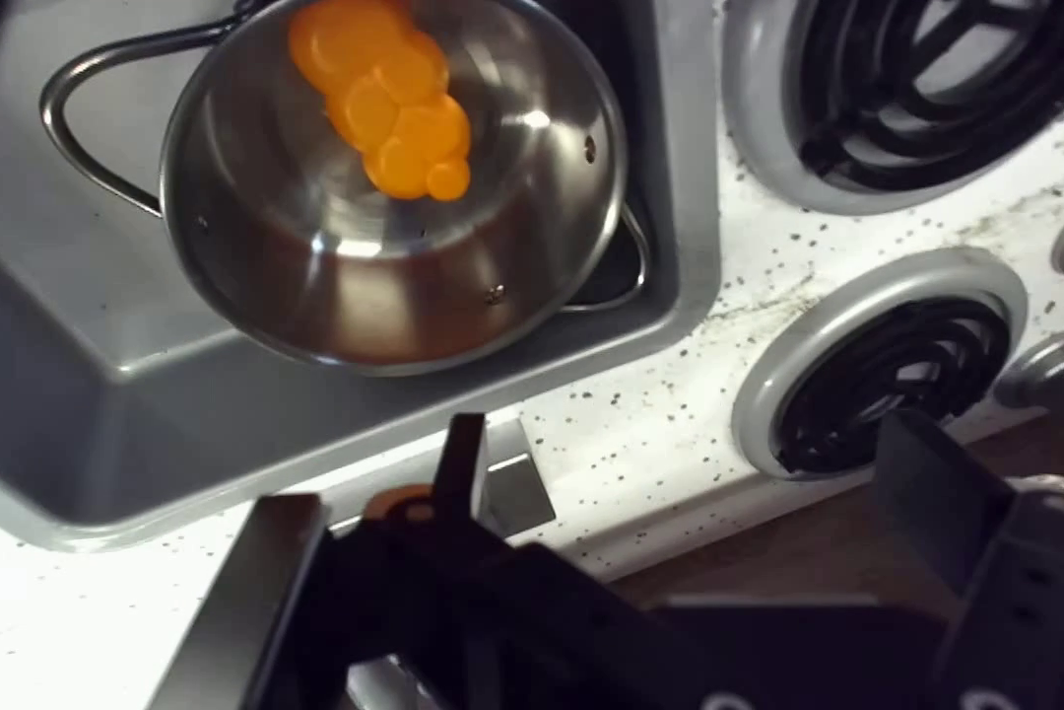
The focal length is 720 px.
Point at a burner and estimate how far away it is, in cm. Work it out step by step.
Pixel: (901, 343)
Opposite edges: (736, 439), (1022, 285)
Size in the image = sqrt((1022 - 736)^2 + (439 - 285)^2) = 325 px
True size ≈ 13.3 cm
Depth = focal length * true size / size in the image = 720 * 13.3 / 325 = 29.5 cm
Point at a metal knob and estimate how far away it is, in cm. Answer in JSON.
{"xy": [1046, 376], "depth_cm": 34.4}
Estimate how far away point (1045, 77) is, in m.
0.213
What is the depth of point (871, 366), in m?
0.296
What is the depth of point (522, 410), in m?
0.278
